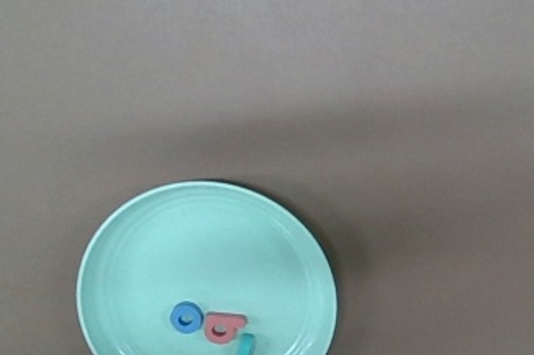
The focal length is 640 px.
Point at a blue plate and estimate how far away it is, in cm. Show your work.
Location: (215, 246)
Endpoints: (77, 301), (336, 301)
Size in pixels = 336 - 77 = 259 px
Actual size ~ 19.9 cm
Depth = focal length * actual size / size in pixels = 640 * 19.9 / 259 = 49.2 cm
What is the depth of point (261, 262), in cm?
49.8
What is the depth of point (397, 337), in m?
0.518
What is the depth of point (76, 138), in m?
0.477
